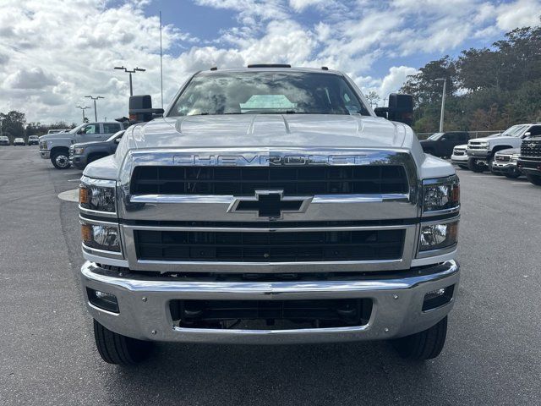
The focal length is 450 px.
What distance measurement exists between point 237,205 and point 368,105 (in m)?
2.26

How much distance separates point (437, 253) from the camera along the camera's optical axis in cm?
240

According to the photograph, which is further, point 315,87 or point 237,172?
point 315,87

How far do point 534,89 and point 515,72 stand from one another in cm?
2040

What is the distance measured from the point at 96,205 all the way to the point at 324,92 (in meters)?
2.36

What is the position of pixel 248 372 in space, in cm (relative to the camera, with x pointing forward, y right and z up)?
(283, -14, -108)

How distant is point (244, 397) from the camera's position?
8.43ft

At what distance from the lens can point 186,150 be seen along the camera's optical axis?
2.26m

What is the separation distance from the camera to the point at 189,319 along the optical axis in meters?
2.35

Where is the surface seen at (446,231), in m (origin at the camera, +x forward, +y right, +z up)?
(2.42, 0.96, -0.15)

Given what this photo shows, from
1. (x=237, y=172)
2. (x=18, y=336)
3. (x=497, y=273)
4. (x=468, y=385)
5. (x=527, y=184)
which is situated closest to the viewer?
(x=237, y=172)

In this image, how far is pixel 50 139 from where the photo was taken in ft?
64.0

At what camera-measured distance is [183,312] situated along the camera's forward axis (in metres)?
2.34

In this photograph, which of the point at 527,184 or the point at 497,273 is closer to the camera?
the point at 497,273

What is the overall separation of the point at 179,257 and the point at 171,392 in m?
0.88

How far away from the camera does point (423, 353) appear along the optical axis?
2.81 metres

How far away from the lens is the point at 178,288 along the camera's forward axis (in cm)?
221

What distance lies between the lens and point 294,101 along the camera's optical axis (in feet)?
12.5

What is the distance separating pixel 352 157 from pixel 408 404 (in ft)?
4.64

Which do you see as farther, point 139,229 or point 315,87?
point 315,87

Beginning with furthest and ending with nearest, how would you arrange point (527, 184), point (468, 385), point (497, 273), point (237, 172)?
point (527, 184) → point (497, 273) → point (468, 385) → point (237, 172)

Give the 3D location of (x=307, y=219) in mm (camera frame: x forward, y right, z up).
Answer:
(2250, 186, -83)

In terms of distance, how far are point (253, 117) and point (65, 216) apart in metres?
6.33
